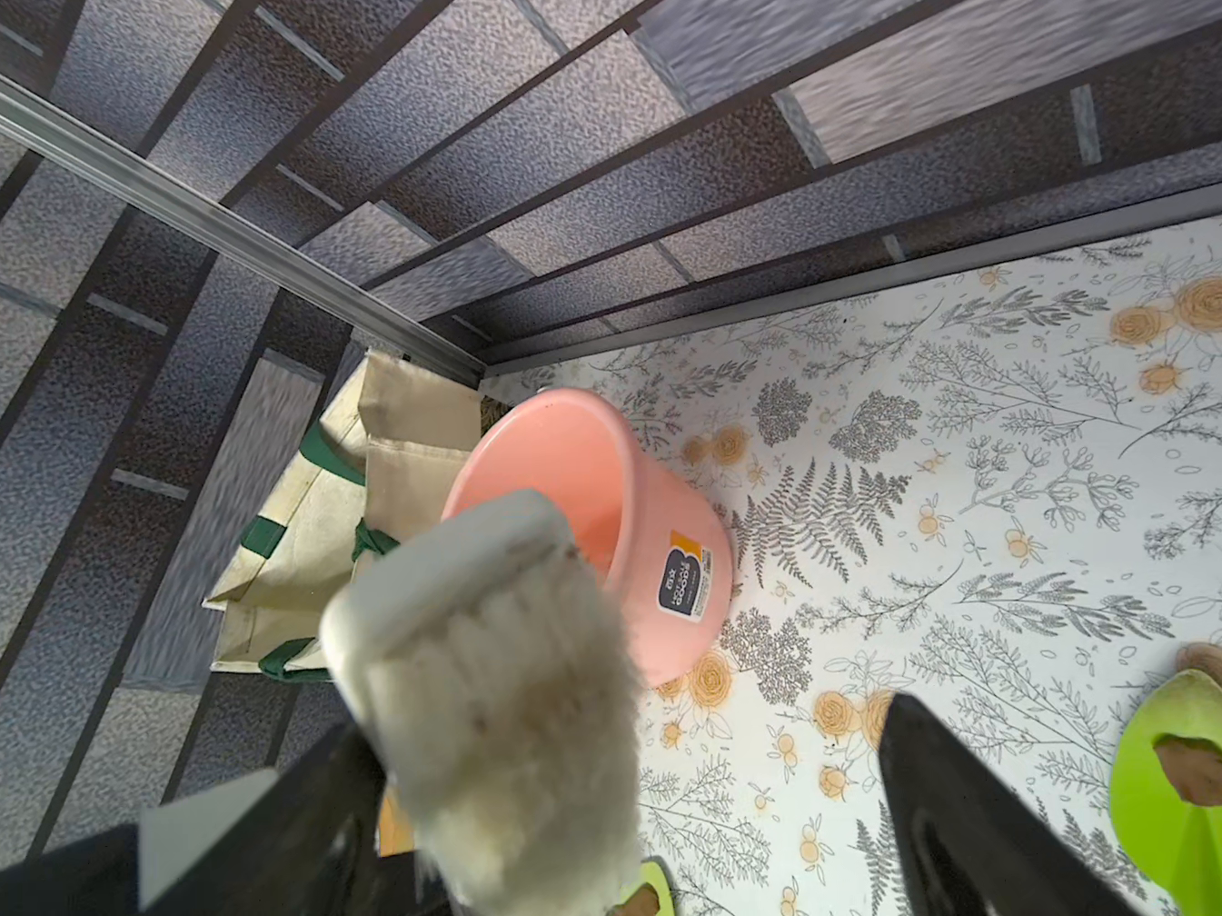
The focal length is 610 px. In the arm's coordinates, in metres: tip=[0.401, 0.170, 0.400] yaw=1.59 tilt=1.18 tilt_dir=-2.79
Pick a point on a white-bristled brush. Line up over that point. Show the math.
White-bristled brush: at (482, 669)
Going straight down, the gripper lands at: (631, 733)
Offset right in the image ≈ -0.004 m
Offset up in the image ≈ 0.004 m
Image right, in the arm's axes = (cos(yaw), sin(yaw)) = (cos(1.59), sin(1.59)) = (-0.019, 1.000)
Image up, in the arm's axes = (-sin(yaw), cos(yaw)) = (-1.000, -0.019)
Move = offset right × image right + offset up × image up = -0.004 × (-0.019, 1.000) + 0.004 × (-1.000, -0.019) = (-0.004, -0.004) m
Target = tip + move = (0.401, 0.170) + (-0.004, -0.004) = (0.397, 0.166) m
Distance to move = √((-0.004)² + (-0.004)²) = 0.006 m
Lined up before moving (within 0.02 m)? 0.006 < 0.02, so yes
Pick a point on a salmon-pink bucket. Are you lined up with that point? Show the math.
Salmon-pink bucket: at (651, 536)
Going straight down, the gripper lands at: (631, 733)
Offset right in the image ≈ -0.169 m, ignoring height (the point only appears right of the landing spot because of the viewpoint)
Offset up in the image ≈ 0.144 m
Image right, in the arm's axes = (cos(yaw), sin(yaw)) = (cos(1.59), sin(1.59)) = (-0.019, 1.000)
Image up, in the arm's axes = (-sin(yaw), cos(yaw)) = (-1.000, -0.019)
Move = offset right × image right + offset up × image up = -0.169 × (-0.019, 1.000) + 0.144 × (-1.000, -0.019) = (-0.141, -0.172) m
Target = tip + move = (0.401, 0.170) + (-0.141, -0.172) = (0.260, -0.002) m
Distance to move = √((-0.141)² + (-0.172)²) = 0.222 m
Lined up (within 0.02 m)? 0.222 ≥ 0.02, so no
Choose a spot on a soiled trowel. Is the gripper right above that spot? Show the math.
Soiled trowel: at (1203, 813)
Going straight down, the gripper lands at: (631, 733)
Offset right in the image ≈ 0.066 m
Offset up in the image ≈ -0.003 m
Image right, in the arm's axes = (cos(yaw), sin(yaw)) = (cos(1.59), sin(1.59)) = (-0.019, 1.000)
Image up, in the arm's axes = (-sin(yaw), cos(yaw)) = (-1.000, -0.019)
Move = offset right × image right + offset up × image up = 0.066 × (-0.019, 1.000) + (-0.003) × (-1.000, -0.019) = (0.002, 0.066) m
Target = tip + move = (0.401, 0.170) + (0.002, 0.066) = (0.403, 0.236) m
Distance to move = √(0.002² + 0.066²) = 0.066 m
Lined up (within 0.02 m)? 0.066 ≥ 0.02, so no
